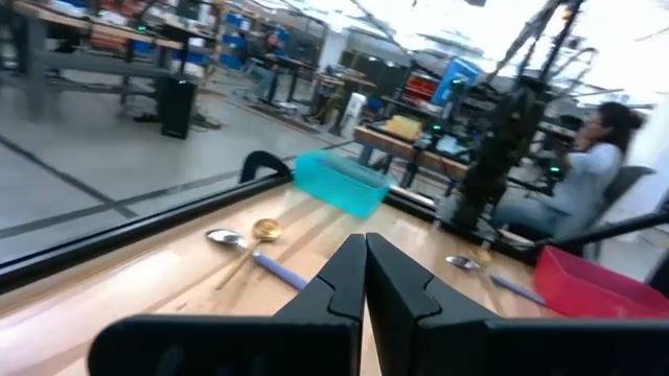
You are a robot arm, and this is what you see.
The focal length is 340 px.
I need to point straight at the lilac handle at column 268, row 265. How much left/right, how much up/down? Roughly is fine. left by 4 inches, then down by 7 inches
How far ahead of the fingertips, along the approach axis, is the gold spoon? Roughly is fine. about 13 inches
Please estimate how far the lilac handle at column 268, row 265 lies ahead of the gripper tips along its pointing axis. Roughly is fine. about 10 inches
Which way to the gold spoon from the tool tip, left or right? left
